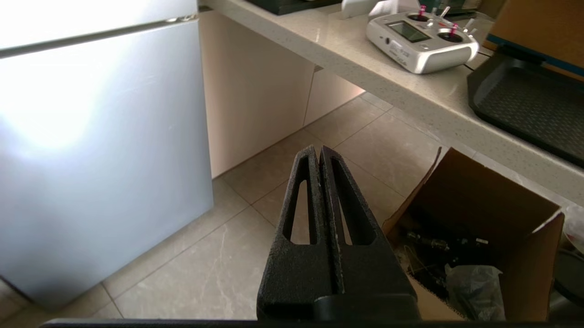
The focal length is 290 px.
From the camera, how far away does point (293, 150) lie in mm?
1501

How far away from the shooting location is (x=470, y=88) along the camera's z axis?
470 mm

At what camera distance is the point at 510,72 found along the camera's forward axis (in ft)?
1.73

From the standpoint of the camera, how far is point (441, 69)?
1.701 feet

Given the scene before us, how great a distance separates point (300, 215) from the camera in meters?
1.24
